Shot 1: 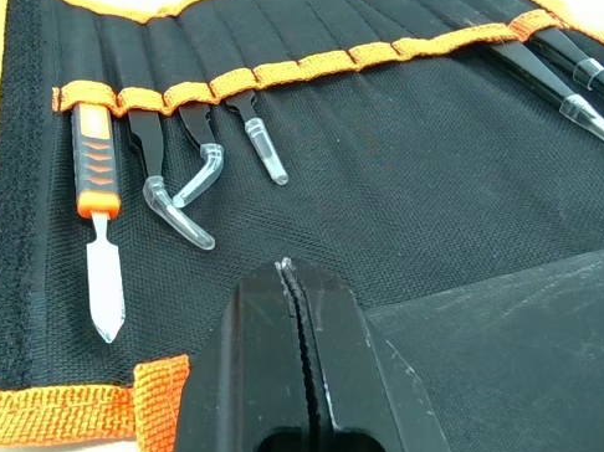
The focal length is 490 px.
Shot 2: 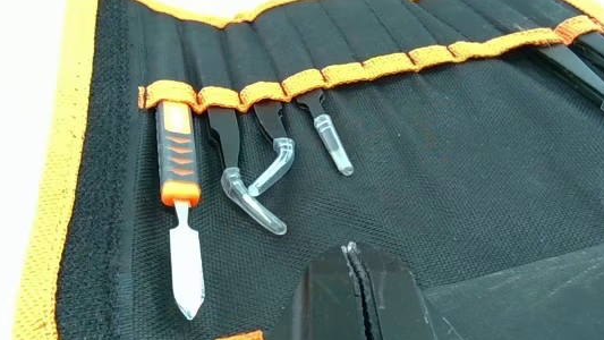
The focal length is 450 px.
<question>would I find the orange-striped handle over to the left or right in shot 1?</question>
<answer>left</answer>
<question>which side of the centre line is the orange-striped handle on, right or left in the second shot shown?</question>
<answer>left</answer>
